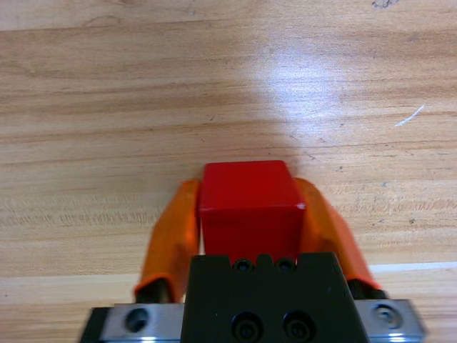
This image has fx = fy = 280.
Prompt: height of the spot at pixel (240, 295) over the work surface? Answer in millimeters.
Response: 81 mm

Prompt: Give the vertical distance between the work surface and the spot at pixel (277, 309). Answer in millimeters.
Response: 85 mm

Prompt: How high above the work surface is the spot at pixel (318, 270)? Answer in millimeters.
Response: 74 mm

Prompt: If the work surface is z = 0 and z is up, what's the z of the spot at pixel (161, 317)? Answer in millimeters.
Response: 81 mm

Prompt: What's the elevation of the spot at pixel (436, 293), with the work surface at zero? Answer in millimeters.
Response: 0 mm

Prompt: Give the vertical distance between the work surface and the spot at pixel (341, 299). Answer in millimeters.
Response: 83 mm

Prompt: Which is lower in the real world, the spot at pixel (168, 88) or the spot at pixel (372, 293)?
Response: the spot at pixel (168, 88)

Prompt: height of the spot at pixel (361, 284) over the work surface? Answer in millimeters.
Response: 69 mm

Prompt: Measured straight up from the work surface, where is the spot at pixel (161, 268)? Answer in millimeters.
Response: 63 mm

